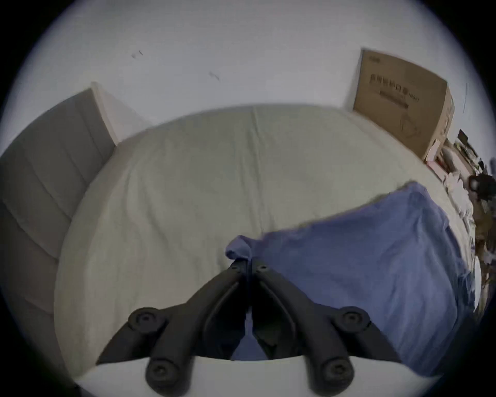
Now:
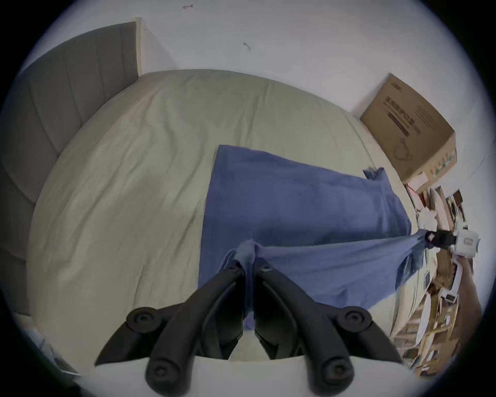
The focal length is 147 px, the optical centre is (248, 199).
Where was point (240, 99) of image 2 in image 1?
[231, 145]
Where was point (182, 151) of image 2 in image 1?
[183, 262]
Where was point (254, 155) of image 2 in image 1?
[282, 234]
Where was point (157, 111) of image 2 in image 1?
[137, 196]
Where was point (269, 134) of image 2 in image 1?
[286, 185]
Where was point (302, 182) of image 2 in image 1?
[352, 244]
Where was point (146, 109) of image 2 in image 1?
[126, 195]
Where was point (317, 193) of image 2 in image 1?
[371, 248]
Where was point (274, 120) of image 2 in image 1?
[283, 159]
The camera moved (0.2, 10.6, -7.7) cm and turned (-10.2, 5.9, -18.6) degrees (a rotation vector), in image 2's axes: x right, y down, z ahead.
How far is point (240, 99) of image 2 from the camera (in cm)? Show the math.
Match in image 1: (231, 145)
Lens distortion: too large to triangulate
Estimated depth ≈ 39.8 cm
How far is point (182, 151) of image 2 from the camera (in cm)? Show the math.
Match in image 1: (183, 262)
Lens distortion: too large to triangulate
Estimated depth ≈ 24.5 cm
